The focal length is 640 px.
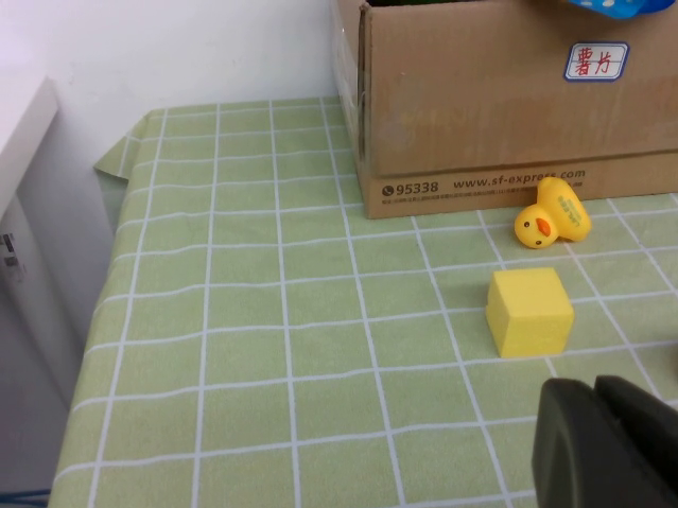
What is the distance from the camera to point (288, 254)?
0.448 m

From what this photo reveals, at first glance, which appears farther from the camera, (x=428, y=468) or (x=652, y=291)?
(x=652, y=291)

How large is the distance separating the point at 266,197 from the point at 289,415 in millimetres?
209

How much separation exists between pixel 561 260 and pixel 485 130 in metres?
0.102

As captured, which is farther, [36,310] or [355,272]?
[36,310]

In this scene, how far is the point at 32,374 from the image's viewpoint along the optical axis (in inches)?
33.24

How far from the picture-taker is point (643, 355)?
37.1cm

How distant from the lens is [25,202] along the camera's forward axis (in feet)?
2.270

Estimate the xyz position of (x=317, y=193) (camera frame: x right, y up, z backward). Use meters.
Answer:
(-0.017, 0.048, -0.506)

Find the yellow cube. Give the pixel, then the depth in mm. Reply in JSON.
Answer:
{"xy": [529, 310], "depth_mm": 351}

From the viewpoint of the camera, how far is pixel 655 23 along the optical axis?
395 mm

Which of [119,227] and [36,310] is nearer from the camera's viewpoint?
[119,227]

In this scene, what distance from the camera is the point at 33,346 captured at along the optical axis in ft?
2.629

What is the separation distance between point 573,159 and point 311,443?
0.277 meters

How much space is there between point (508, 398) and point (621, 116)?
0.215m

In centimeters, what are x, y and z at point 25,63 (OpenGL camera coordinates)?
(-28.9, 17.6, -59.8)

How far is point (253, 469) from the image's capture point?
319mm

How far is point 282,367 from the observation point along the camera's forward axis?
0.368 meters
